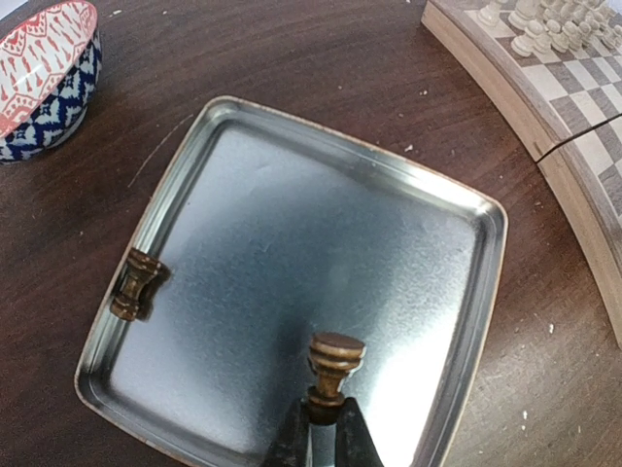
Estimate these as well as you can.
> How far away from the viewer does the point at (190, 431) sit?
around 12.4 cm
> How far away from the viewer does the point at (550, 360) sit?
around 14.4 cm
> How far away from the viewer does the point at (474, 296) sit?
around 14.9 cm
